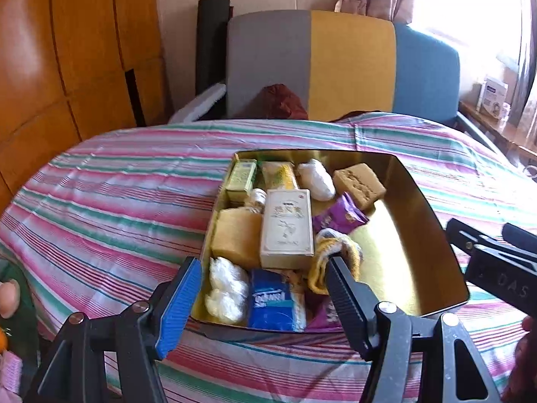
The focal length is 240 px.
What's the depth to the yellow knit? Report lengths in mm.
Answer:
210 millimetres
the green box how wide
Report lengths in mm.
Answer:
39 millimetres
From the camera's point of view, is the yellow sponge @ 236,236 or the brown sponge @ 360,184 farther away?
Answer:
the brown sponge
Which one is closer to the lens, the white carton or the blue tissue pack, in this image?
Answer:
the blue tissue pack
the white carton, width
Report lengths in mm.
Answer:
54 millimetres
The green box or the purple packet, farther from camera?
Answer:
the green box
